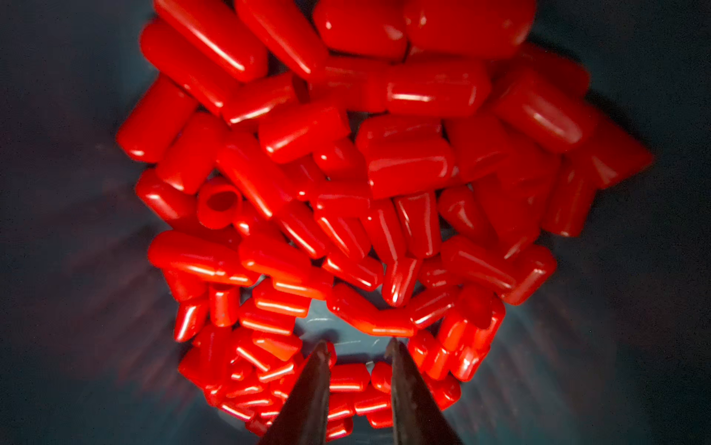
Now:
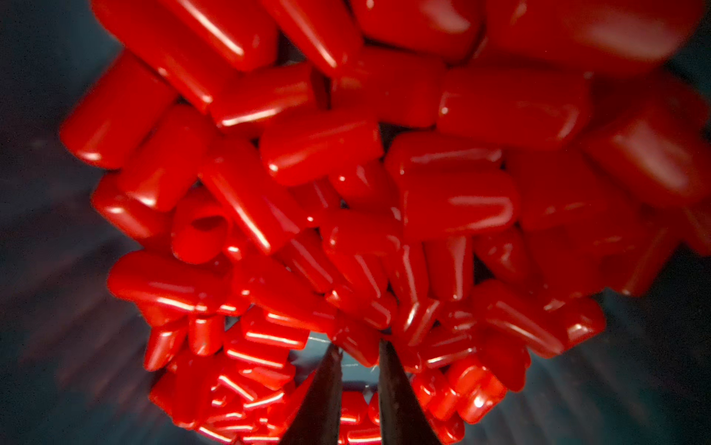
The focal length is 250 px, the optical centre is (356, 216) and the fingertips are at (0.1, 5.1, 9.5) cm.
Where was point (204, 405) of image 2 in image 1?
[225, 379]
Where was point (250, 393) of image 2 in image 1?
[264, 364]
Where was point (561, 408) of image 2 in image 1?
[540, 358]
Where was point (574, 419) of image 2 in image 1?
[552, 368]
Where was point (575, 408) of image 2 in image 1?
[551, 356]
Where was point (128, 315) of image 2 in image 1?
[160, 294]
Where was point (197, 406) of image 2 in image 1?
[219, 381]
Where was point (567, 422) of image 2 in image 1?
[547, 373]
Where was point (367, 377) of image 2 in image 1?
[369, 349]
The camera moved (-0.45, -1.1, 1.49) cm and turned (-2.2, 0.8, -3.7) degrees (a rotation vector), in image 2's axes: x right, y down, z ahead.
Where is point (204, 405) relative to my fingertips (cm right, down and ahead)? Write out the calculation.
In image 1: (225, 379)
Lens distortion: small
With the camera's turn undone = (225, 379) rotated by (2.2, -0.8, 3.7) degrees = (214, 358)
Parallax in y = 358 − 405 = -47 px
Pixels from centre = 358 − 216 = 142 px
Depth = (focal length × move down − pixels from centre × move ahead) / parallax = (250 × (-1.1) − 142 × 1.49) / (-47) = (-275 − 211.58) / (-47) = -486.58 / (-47) = 10.4 cm
Right of the camera ≈ -6.4 cm
Down from the camera ≈ 7.3 cm
Offset = (right, down, depth) − fingertips = (-6.4, 7.3, 10.4) − (0.1, 5.1, 9.5) = (-6.5, 2.2, 0.9) cm
Would closing now pinch that exact spot? no
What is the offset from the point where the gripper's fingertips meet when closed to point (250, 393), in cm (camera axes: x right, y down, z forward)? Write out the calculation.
In image 1: (264, 364)
Lens distortion: small
With the camera's turn undone = (264, 364) rotated by (2.2, -0.8, 3.7) degrees = (253, 346)
Parallax in y = 346 − 393 = -47 px
Pixels from centre = 346 − 216 = 130 px
Depth = (focal length × move down − pixels from centre × move ahead) / parallax = (250 × (-1.1) − 130 × 1.49) / (-47) = (-275 − 193.7) / (-47) = -468.7 / (-47) = 10.0 cm
Right of the camera ≈ -4.3 cm
Down from the camera ≈ 6.6 cm
Offset = (right, down, depth) − fingertips = (-4.3, 6.6, 10.0) − (0.1, 5.1, 9.5) = (-4.4, 1.5, 0.5) cm
Would closing now pinch that exact spot? maybe
